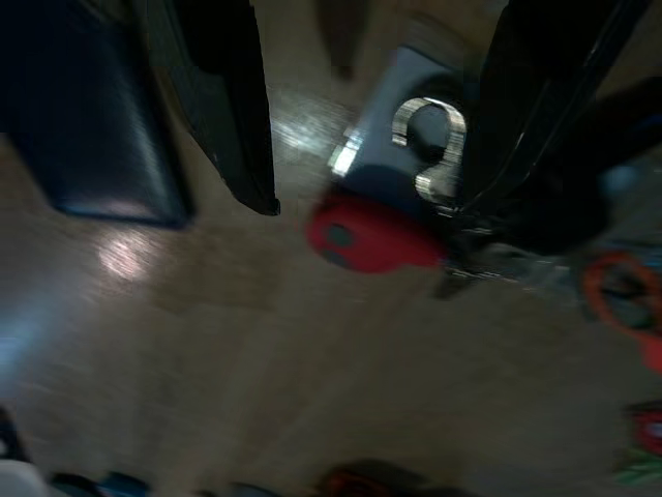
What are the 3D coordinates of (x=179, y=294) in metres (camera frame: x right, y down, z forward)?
(-0.084, 0.022, 0.231)

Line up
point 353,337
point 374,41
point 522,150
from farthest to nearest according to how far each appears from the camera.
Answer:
point 353,337 > point 374,41 > point 522,150

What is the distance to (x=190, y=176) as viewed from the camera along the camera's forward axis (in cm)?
17.0

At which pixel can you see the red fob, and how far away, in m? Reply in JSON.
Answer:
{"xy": [372, 235], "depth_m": 0.152}

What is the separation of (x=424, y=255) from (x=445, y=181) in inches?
1.29

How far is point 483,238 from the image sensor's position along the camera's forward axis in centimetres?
14.4

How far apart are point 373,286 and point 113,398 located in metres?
0.299

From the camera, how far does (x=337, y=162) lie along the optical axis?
150 millimetres

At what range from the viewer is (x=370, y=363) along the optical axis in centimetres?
24.2

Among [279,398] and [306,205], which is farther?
[279,398]

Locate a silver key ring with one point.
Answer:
[428,145]

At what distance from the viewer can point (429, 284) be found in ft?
0.607

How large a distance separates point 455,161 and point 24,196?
0.640 ft

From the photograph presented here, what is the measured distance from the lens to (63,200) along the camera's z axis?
18.7 centimetres

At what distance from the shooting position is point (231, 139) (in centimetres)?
7.8

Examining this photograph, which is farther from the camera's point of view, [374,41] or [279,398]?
[279,398]

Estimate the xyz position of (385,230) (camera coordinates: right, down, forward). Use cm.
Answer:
(2.0, -0.9, 15.0)

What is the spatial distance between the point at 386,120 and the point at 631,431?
0.779 ft

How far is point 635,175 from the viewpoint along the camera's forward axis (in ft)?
0.424
